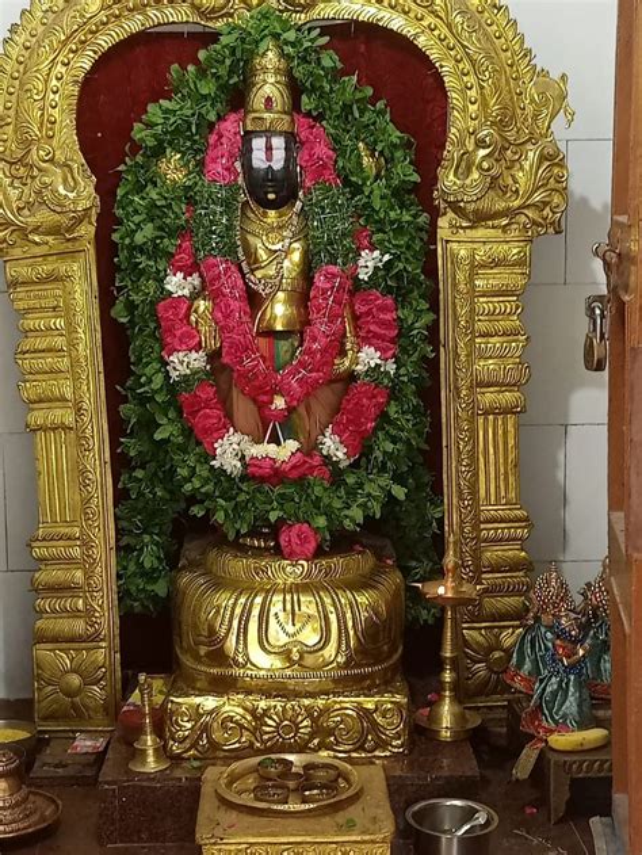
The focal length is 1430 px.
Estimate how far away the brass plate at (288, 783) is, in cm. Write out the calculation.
Endpoints: (216, 786), (360, 781)
True span ≈ 39.1 cm
Span in pixels = √((360 − 216)² + (786 − 781)²) = 144 px
Depth = focal length × true span / span in pixels = 1430 × 39.1 / 144 = 388.3 cm
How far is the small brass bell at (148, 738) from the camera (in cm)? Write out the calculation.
Endpoints: (148, 676), (136, 773)
True span ≈ 29.0 cm
Span in pixels = √((148 − 136)² + (773 − 676)²) = 98 px
Depth = focal length × true span / span in pixels = 1430 × 29.0 / 98 = 423.2 cm
